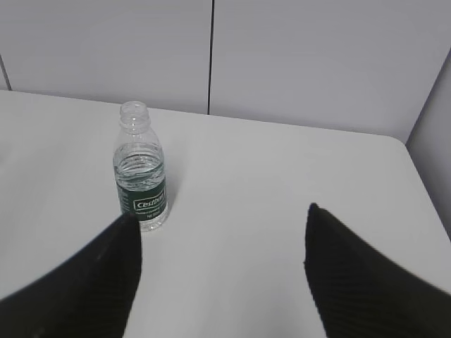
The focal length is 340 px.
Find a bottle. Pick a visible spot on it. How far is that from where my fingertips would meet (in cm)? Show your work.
Where the fingertips would meet: at (223, 228), depth ≈ 12.1 cm
Bottle: at (141, 172), depth ≈ 40.2 cm
Ahead = object depth - fingertip depth = 40.2 - 12.1 = 28.1 cm
Right of the fingertips ≈ -9.8 cm
Down from the fingertips ≈ -0.6 cm
Total distance = √(ahead² + right² + down²) = √(28.1² + (-9.8)² + (-0.6)²) = 29.8 cm
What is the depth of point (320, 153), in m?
0.619
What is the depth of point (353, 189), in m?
0.552
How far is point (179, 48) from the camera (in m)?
0.631
